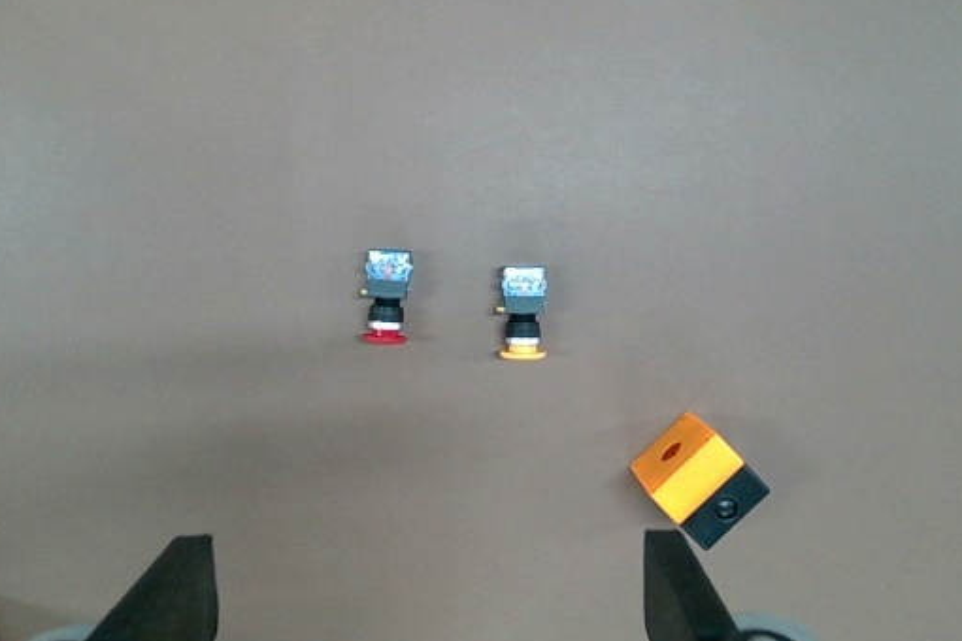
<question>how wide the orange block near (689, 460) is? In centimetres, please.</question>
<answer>6.9 centimetres</answer>
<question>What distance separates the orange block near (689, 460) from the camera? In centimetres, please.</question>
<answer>56.6 centimetres</answer>
